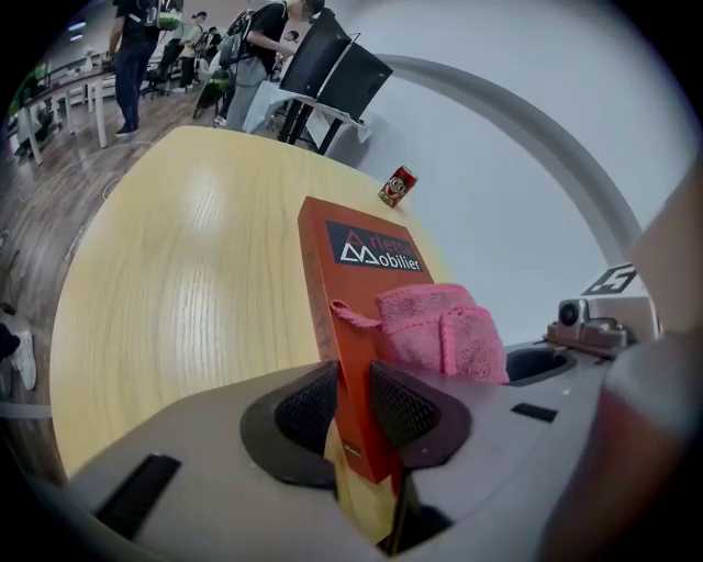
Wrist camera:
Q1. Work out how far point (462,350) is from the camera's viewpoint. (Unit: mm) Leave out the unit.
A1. 67

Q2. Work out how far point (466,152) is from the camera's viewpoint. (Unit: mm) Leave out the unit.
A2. 734

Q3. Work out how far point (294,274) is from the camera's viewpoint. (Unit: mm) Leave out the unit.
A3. 154

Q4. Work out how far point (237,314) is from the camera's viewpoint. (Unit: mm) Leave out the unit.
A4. 110

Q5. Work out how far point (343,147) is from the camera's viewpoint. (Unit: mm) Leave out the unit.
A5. 1607

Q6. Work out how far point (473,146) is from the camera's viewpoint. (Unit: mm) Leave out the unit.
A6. 691

